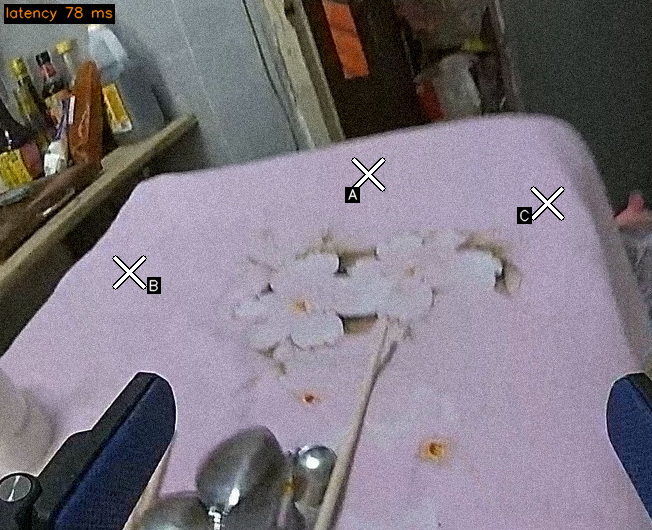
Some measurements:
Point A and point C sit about 171 mm from each other.
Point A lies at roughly 449 mm from the camera.
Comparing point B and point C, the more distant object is point B.
